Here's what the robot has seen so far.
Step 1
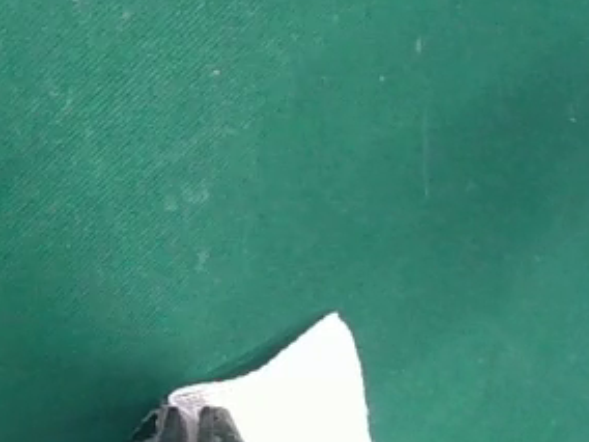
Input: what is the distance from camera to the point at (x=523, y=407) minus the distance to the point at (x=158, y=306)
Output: about 2.3 inches
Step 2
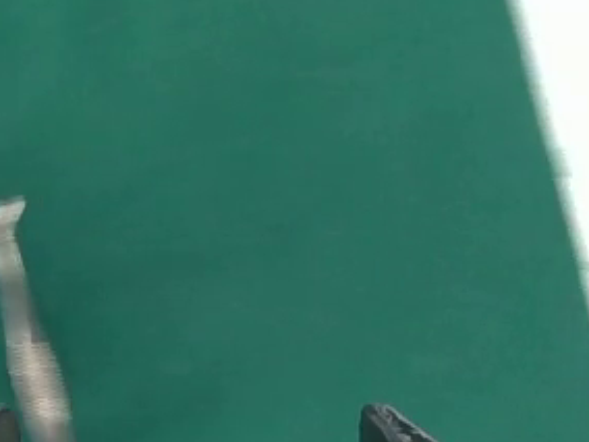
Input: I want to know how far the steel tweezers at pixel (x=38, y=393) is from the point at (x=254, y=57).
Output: about 4.3 inches
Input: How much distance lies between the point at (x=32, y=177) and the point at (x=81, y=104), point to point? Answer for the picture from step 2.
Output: about 0.9 inches
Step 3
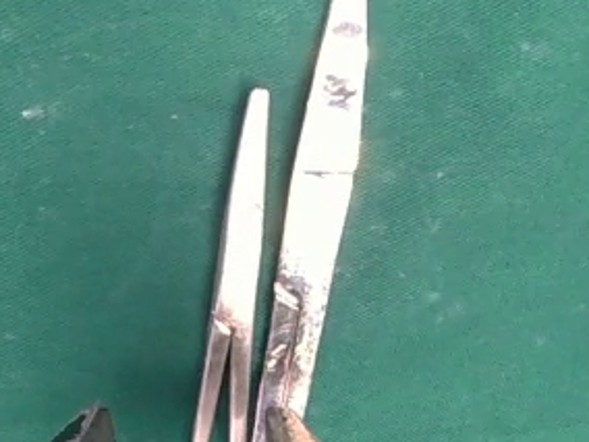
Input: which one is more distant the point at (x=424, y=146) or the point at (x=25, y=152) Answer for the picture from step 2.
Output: the point at (x=424, y=146)
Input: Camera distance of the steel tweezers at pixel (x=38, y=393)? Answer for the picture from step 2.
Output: about 8.2 inches
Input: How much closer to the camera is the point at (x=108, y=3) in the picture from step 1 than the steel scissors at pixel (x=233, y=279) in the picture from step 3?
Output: 1.4 inches
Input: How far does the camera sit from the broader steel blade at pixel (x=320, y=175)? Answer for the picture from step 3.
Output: about 6.0 inches
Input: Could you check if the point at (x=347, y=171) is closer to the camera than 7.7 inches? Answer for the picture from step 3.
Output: yes
